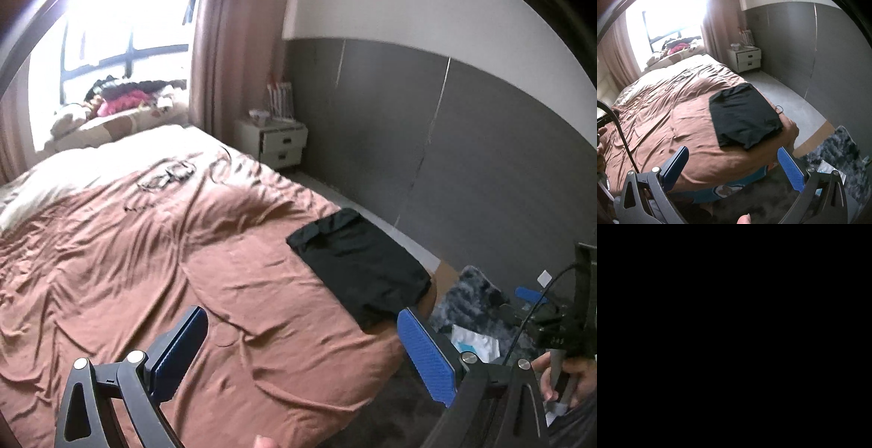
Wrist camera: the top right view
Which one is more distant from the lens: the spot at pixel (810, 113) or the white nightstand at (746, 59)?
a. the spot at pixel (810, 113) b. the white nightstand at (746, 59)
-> b. the white nightstand at (746, 59)
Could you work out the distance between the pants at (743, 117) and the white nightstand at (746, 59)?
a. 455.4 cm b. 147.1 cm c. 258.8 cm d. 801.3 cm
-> b. 147.1 cm
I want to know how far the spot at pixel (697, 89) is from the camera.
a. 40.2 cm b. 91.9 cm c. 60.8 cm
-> c. 60.8 cm
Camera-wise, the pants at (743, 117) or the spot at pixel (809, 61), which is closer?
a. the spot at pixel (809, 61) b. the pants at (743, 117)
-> b. the pants at (743, 117)
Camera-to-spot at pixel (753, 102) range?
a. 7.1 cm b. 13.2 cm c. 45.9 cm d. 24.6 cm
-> c. 45.9 cm
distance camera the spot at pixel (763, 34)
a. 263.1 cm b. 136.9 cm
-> b. 136.9 cm
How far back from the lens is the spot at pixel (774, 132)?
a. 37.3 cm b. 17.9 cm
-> a. 37.3 cm
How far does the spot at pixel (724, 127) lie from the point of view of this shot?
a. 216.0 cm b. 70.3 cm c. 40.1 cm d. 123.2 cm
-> c. 40.1 cm
